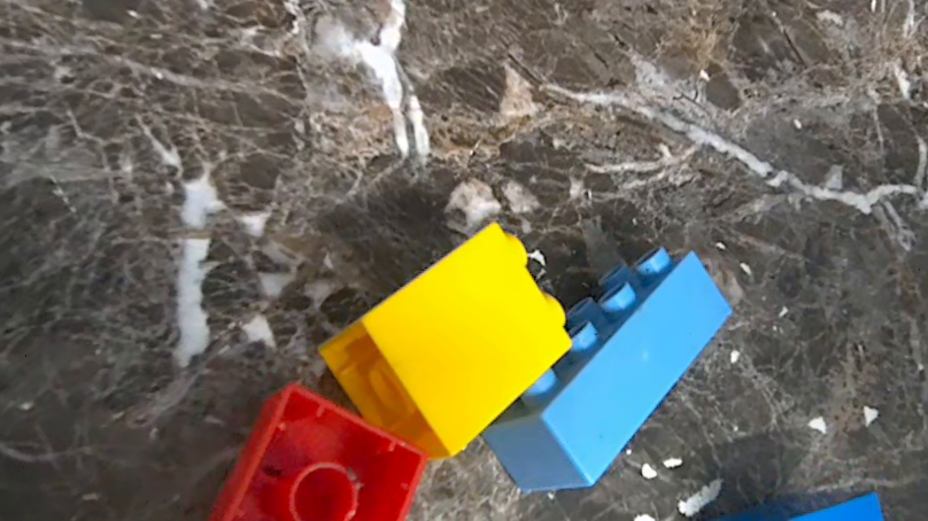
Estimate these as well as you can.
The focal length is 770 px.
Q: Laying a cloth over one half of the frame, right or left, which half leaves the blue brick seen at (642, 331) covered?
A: right
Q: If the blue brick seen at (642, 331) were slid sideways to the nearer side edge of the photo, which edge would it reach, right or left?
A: right
